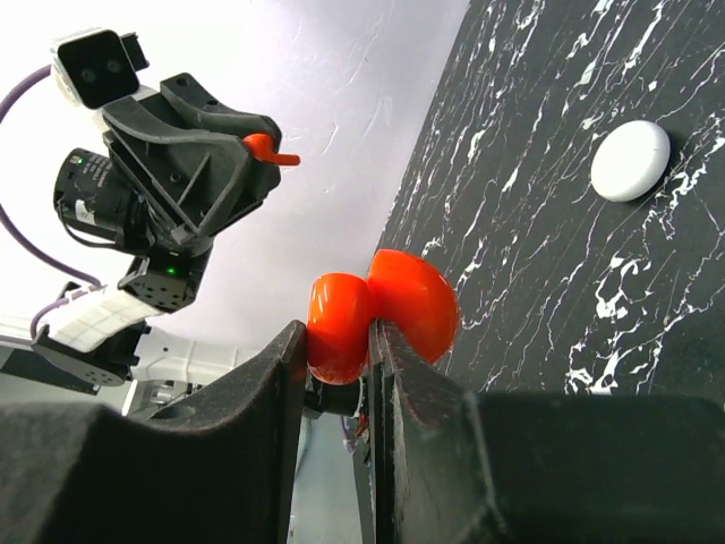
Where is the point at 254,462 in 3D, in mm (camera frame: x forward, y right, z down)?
(65, -16, 28)

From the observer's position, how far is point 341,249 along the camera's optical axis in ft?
2.964

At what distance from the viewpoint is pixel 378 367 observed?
106mm

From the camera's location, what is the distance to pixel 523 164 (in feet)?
1.369

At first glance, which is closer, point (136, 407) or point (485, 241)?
point (485, 241)

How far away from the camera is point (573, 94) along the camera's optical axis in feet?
1.207

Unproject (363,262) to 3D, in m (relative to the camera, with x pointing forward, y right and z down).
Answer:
(0.921, -0.001, -0.029)

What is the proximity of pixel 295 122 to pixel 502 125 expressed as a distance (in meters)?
0.419

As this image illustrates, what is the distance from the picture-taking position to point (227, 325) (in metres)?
0.972

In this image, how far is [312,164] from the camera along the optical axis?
2.687 ft

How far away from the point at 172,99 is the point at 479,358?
0.322m

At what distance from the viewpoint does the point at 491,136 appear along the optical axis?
500 millimetres

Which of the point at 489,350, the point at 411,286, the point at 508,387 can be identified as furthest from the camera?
the point at 489,350

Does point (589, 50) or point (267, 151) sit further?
point (589, 50)

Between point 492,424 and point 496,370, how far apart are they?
36.2cm

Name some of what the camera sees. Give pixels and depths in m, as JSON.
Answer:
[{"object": "open charging case", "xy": [397, 304], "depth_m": 0.142}]

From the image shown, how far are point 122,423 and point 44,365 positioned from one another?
1.187 meters

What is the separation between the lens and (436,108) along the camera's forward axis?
0.718 m
